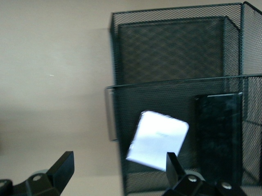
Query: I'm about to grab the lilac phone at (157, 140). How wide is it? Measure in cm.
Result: Something like 7.5 centimetres.
